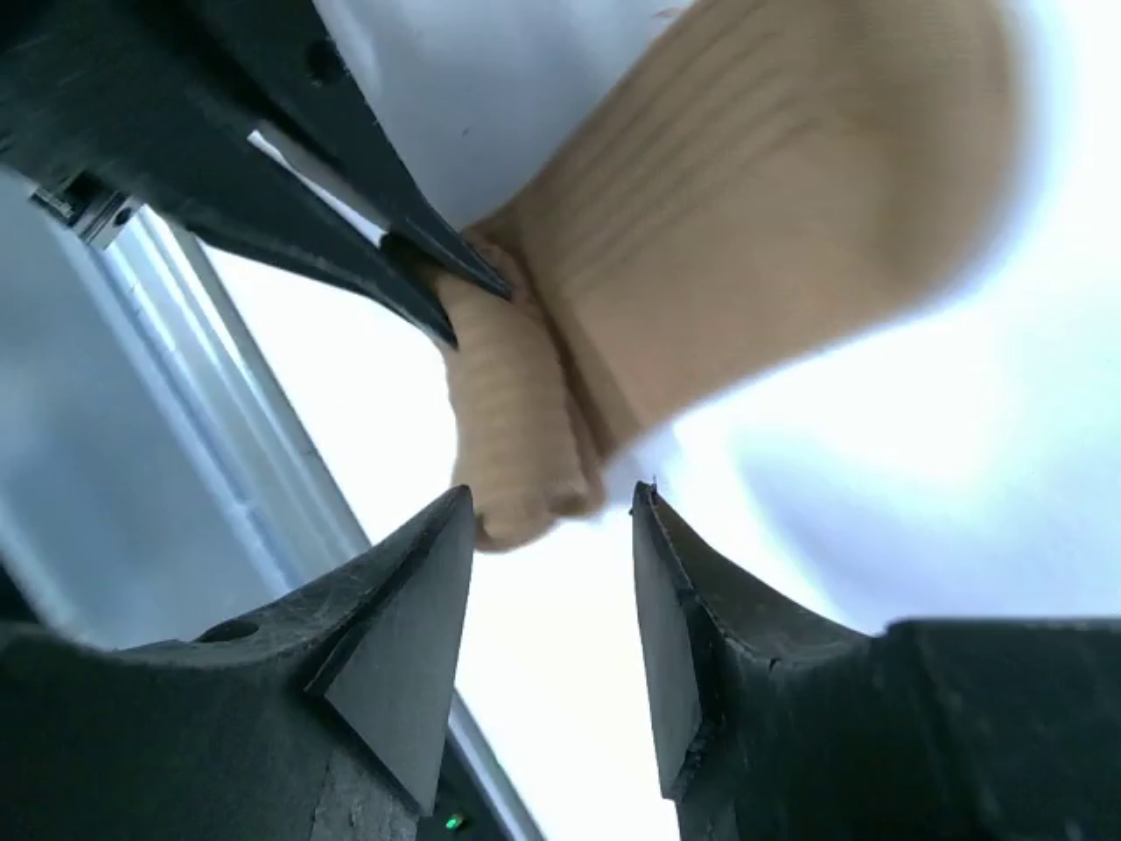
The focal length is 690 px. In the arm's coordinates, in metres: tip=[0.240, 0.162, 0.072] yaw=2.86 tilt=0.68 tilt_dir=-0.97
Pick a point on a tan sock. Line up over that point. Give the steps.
Tan sock: at (792, 174)
Spot straight below the gripper: (667, 404)
Error right in the picture ≈ 0.028 m
Error up in the picture ≈ 0.063 m
Picture right, in the arm's axes = (cos(yaw), sin(yaw)) = (cos(2.86), sin(2.86)) = (-0.961, 0.278)
Picture up, in the arm's axes = (-sin(yaw), cos(yaw)) = (-0.278, -0.961)
Move = error right × picture right + error up × picture up = 0.028 × (-0.961, 0.278) + 0.063 × (-0.278, -0.961) = (-0.044, -0.053) m
Target = tip + move = (0.240, 0.162) + (-0.044, -0.053) = (0.196, 0.109) m
Distance to move = √((-0.044)² + (-0.053)²) = 0.069 m
Lined up already (within 0.02 m)? 0.069 ≥ 0.02, so no
